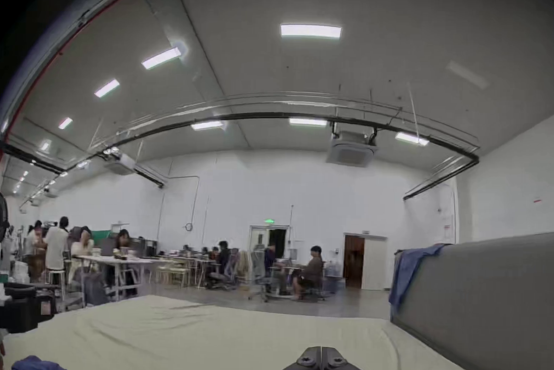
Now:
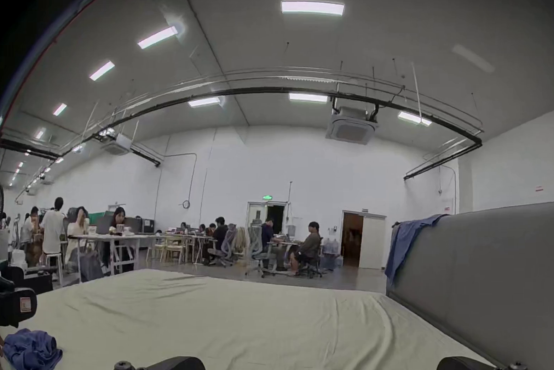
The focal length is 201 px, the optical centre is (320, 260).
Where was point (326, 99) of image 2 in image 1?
[325, 123]
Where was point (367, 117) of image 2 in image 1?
[366, 141]
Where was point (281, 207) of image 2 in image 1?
[283, 231]
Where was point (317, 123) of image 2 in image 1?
[318, 146]
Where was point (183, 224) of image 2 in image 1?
[185, 247]
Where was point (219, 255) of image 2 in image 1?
[222, 279]
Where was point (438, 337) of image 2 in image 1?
[444, 366]
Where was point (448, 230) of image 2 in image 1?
[451, 260]
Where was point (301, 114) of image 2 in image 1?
[302, 138]
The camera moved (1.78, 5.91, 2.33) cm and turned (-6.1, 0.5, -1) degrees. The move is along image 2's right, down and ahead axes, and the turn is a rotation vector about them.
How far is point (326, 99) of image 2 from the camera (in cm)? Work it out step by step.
Same point in image 1: (325, 123)
Lens distortion: too large to triangulate
Depth by eye: about 492.7 cm
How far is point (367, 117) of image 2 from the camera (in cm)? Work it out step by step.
Same point in image 1: (366, 141)
Lens distortion: too large to triangulate
Depth by eye: about 341.6 cm
